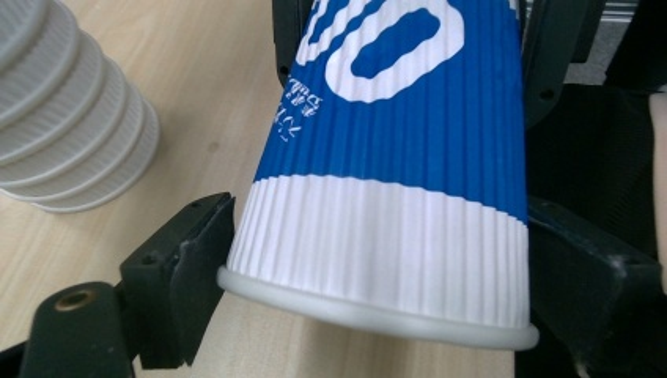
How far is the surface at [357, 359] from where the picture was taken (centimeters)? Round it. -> The camera is 13 cm from the surface at [357, 359].
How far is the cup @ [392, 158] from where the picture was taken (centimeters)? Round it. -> The camera is 6 cm from the cup @ [392, 158].
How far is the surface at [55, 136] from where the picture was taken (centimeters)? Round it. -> The camera is 13 cm from the surface at [55, 136].
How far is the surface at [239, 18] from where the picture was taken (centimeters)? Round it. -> The camera is 22 cm from the surface at [239, 18].
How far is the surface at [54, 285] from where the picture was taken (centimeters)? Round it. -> The camera is 15 cm from the surface at [54, 285].
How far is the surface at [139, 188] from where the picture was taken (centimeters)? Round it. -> The camera is 17 cm from the surface at [139, 188].
